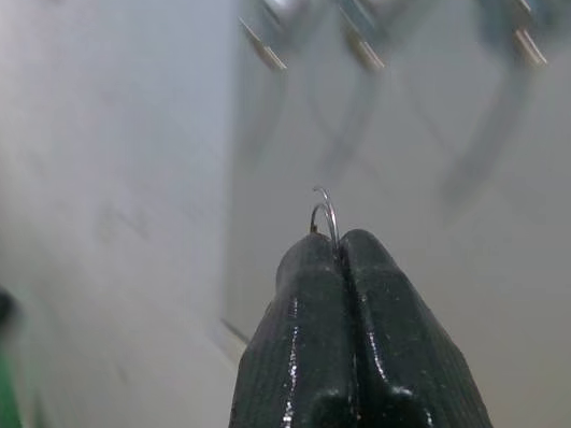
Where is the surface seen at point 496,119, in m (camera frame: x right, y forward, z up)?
(0.062, 0.124, 0.028)

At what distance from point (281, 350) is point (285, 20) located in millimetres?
167

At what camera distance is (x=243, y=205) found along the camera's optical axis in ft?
0.771

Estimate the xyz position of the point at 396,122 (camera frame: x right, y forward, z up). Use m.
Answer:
(0.039, 0.152, 0.032)

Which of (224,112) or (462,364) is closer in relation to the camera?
(462,364)

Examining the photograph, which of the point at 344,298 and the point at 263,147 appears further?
the point at 263,147

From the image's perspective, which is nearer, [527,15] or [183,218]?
[527,15]

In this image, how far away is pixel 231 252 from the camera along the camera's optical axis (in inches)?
9.89

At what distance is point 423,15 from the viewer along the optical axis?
0.460 ft

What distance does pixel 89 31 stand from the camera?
419mm

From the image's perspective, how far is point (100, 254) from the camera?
18.70 inches

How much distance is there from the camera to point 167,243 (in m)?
0.328

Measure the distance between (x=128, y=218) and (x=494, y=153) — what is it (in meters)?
0.336

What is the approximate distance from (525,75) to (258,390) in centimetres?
11.0

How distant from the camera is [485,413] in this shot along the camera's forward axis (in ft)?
0.191

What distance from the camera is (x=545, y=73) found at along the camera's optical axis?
0.112m

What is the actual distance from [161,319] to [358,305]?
1.026 feet
